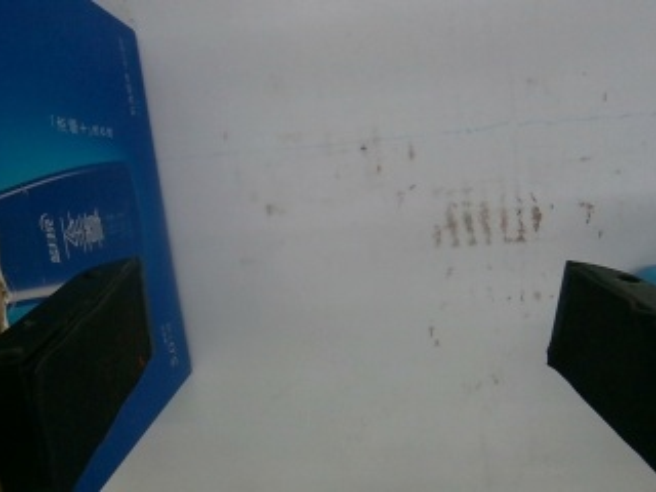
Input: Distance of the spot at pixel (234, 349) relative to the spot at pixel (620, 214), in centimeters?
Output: 28.2 cm or so.
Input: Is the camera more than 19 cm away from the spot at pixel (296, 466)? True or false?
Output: True
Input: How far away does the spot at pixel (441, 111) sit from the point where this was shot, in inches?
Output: Approximately 11.6 in.
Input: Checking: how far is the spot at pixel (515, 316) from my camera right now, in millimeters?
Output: It's roughly 319 mm from the lens.
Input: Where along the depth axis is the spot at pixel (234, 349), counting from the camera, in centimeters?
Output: Estimated at 33.1 cm.
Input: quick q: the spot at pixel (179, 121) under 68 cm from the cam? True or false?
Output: True
